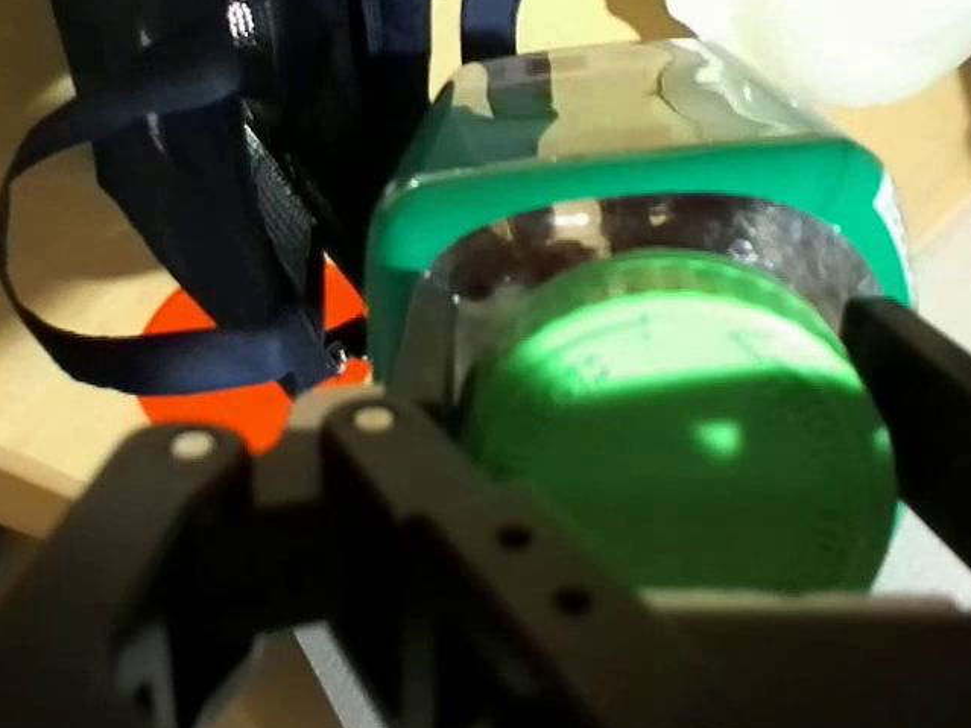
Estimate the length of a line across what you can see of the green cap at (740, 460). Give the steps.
Actual span: about 5.5 cm
Opposite edges: (530, 296), (877, 568)
Apparent span = sqrt((877 - 530)^2 + (568 - 296)^2) = 441 px
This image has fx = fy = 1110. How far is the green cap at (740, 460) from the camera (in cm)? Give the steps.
Distance from the camera = focal length * actual span / apparent span = 1110 * 5.5 / 441 = 13.8 cm
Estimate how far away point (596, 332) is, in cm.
13.5
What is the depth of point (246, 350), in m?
0.43
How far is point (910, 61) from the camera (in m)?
0.64
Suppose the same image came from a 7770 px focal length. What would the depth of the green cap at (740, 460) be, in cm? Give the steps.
Distance from the camera = focal length * actual span / apparent span = 7770 * 5.5 / 441 = 96.9 cm
